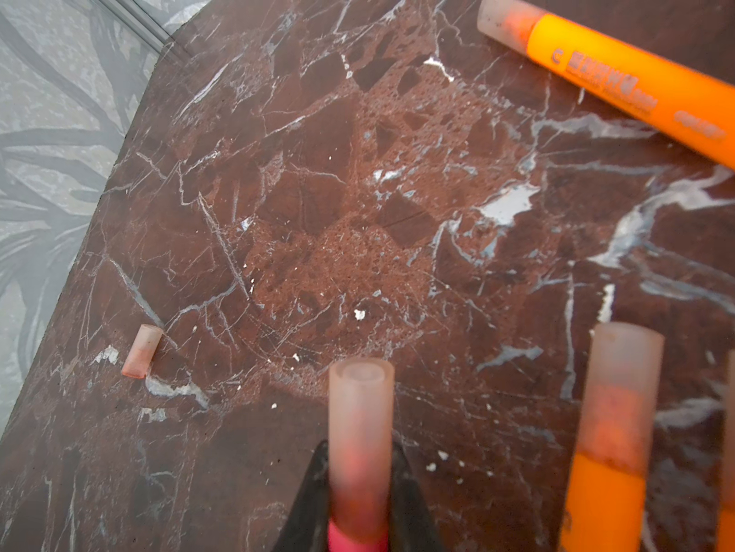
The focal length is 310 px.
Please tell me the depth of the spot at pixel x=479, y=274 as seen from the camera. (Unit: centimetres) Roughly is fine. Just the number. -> 13
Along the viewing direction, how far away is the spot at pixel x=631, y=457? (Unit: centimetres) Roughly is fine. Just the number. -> 8
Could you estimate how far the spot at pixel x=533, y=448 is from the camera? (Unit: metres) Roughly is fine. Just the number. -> 0.10
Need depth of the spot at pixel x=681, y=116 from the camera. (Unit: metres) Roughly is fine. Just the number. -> 0.10
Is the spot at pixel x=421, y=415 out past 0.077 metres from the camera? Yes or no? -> yes
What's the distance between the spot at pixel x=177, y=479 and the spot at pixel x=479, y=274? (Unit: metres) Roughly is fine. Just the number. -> 0.20
